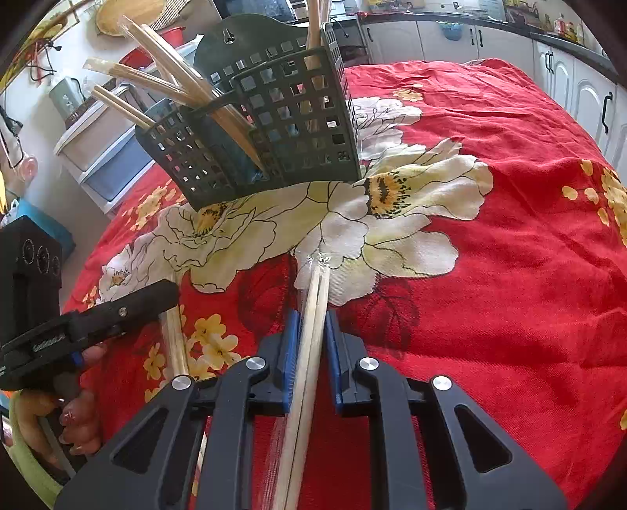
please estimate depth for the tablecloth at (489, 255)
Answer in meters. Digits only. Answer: 0.107
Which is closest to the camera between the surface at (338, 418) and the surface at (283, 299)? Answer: surface at (338, 418)
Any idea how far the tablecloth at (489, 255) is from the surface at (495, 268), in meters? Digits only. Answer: 0.009
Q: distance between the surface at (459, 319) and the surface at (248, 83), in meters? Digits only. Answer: 0.179
